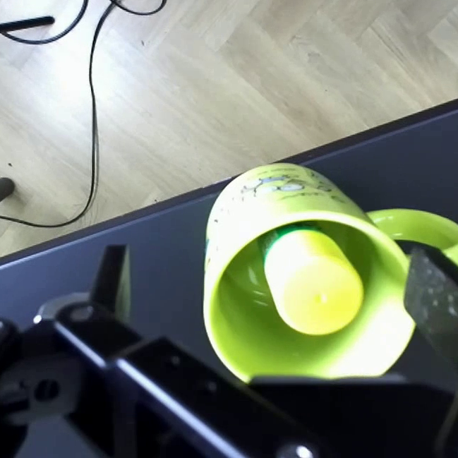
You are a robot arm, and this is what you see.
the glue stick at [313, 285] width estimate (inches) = 1.2
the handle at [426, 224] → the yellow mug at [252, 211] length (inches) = 3.7
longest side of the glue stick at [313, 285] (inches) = 1.7
